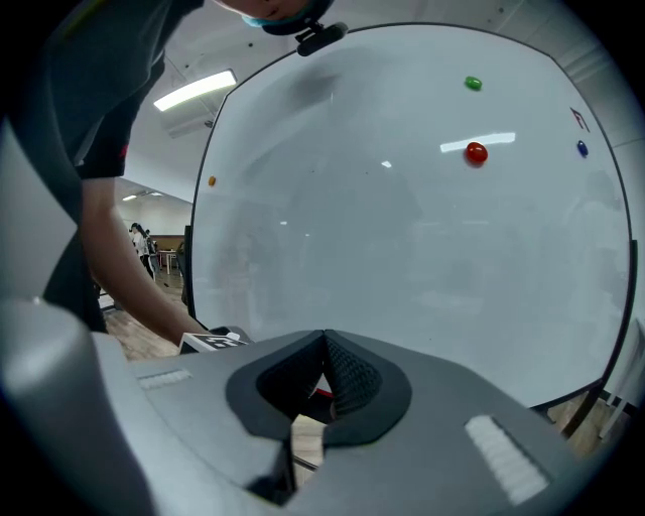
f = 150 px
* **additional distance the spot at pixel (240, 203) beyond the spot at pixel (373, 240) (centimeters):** 10.4
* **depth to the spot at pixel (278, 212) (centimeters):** 23.4
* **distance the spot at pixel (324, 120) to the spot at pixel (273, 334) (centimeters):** 37.2
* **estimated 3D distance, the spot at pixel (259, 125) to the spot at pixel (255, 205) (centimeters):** 19.9
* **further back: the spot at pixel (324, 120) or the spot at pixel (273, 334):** spot at pixel (273, 334)
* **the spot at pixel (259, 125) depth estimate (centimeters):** 26.3
